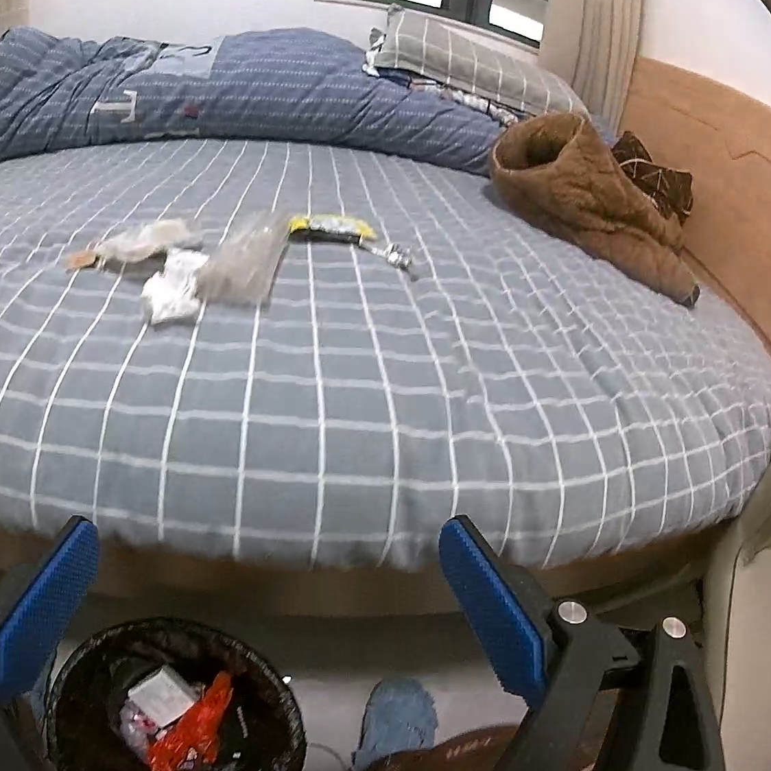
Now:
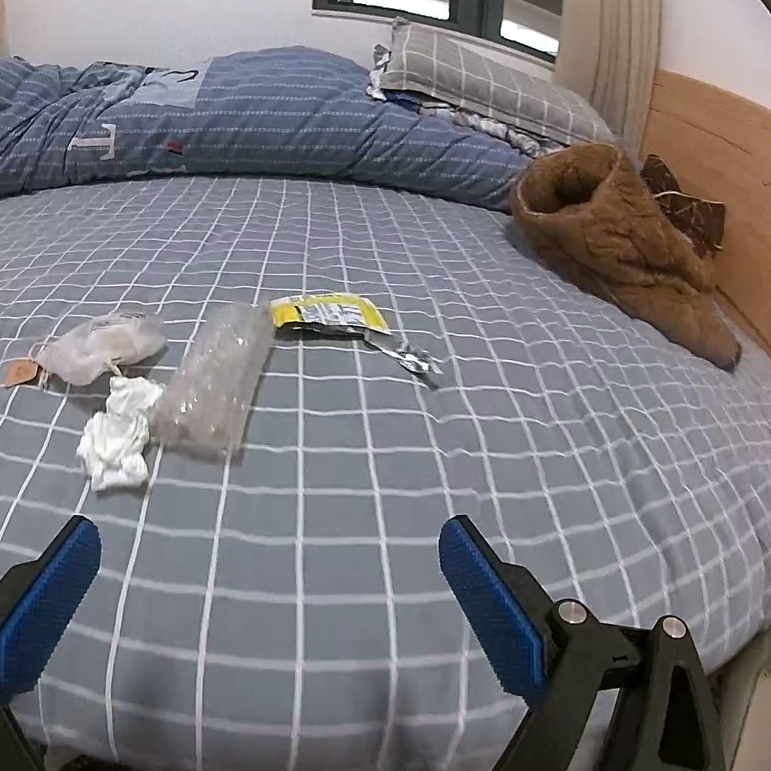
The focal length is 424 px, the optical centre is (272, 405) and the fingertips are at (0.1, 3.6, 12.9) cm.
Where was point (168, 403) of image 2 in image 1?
[213, 263]
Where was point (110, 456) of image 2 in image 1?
[166, 302]
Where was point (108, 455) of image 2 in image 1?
[165, 302]
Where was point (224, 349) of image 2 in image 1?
[254, 233]
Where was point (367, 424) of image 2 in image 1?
[363, 293]
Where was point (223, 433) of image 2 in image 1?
[255, 285]
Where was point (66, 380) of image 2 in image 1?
[124, 260]
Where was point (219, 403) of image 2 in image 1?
[252, 264]
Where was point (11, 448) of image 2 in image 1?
[75, 309]
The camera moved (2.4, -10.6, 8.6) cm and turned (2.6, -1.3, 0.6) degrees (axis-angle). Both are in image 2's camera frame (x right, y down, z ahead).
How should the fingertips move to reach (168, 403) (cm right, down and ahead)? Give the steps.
In image 1: (213, 263)
Lens distortion: too large to triangulate
Depth by eye ~ 27.3 cm
Right of the camera ~ -6.9 cm
Down from the camera ~ -0.1 cm
From the fingertips = (right, down, depth) - fingertips = (-6.9, -0.1, 27.3) - (0.1, 3.6, 12.9) = (-7.0, -3.7, 14.4) cm
Would closing now pinch that exact spot? no
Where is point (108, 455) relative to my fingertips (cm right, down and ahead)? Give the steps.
In image 1: (165, 302)
Lens distortion: too large to triangulate
Depth by eye ~ 26.3 cm
Right of the camera ~ -10.8 cm
Down from the camera ~ 3.3 cm
From the fingertips = (right, down, depth) - fingertips = (-10.8, 3.3, 26.3) - (0.1, 3.6, 12.9) = (-10.9, -0.3, 13.4) cm
Would closing now pinch that exact spot? no
